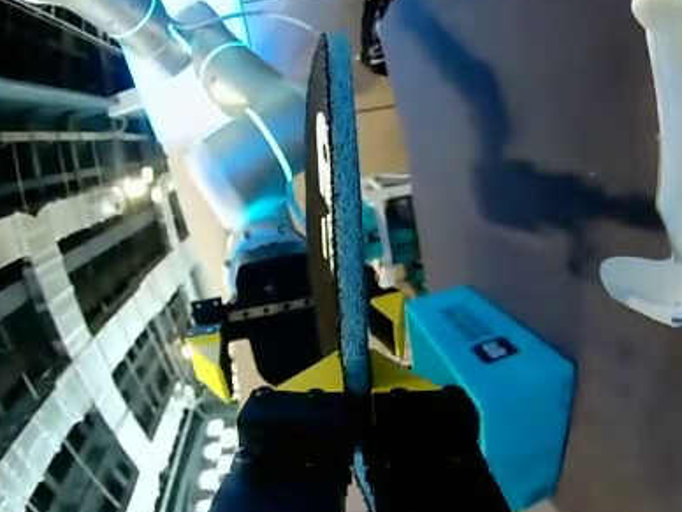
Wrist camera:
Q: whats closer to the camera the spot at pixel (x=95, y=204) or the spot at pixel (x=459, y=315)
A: spot at pixel (x=459, y=315)
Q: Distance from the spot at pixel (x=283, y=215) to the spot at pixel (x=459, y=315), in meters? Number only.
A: 0.371
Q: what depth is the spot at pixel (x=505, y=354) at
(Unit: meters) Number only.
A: 0.473
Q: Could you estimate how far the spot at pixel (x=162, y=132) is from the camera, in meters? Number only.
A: 1.814
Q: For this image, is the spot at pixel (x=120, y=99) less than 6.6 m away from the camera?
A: Yes
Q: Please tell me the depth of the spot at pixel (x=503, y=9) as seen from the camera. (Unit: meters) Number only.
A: 0.349
